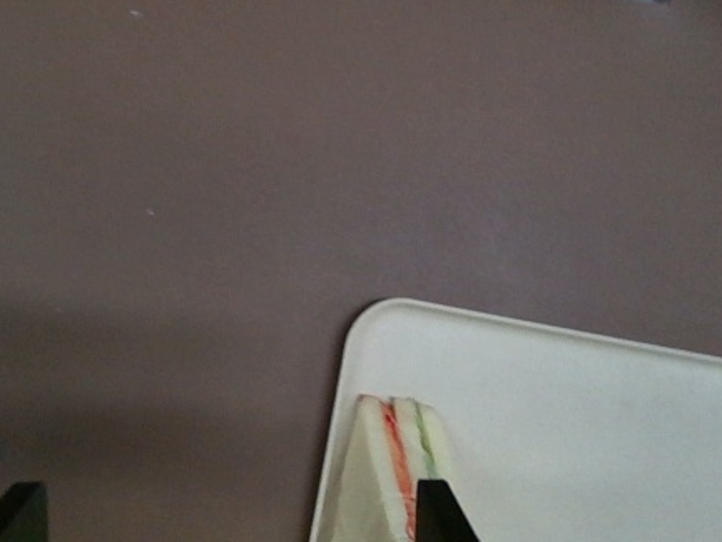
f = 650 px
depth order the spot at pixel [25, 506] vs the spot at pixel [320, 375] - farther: the spot at pixel [320, 375]
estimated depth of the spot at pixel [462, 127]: 0.417 m
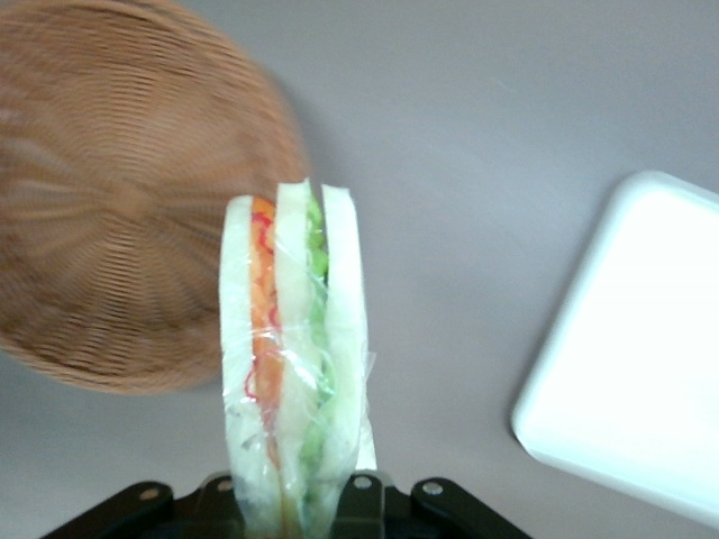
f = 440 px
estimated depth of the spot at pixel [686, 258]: 0.376 m
